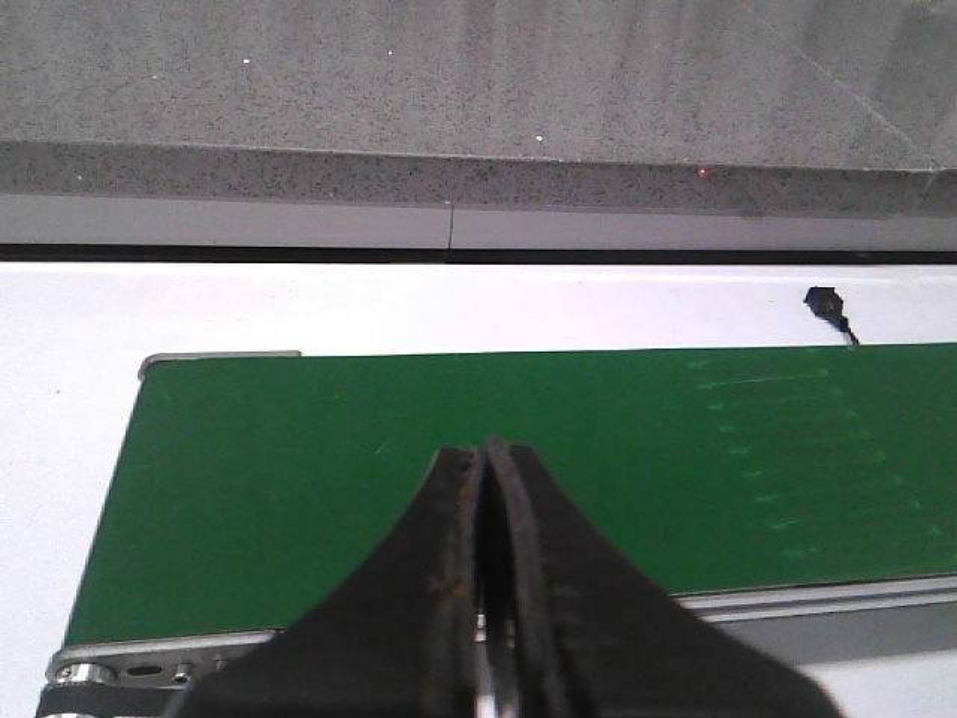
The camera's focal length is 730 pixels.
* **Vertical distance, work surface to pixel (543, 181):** 0.076 meters
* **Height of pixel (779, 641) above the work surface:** 0.020 meters
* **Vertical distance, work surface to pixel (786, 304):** 0.000 meters
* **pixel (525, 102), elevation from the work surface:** 0.094 meters
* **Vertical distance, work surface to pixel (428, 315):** 0.000 meters
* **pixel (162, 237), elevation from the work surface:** 0.015 meters
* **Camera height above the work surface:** 0.334 meters
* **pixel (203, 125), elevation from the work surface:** 0.097 meters
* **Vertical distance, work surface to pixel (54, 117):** 0.097 meters
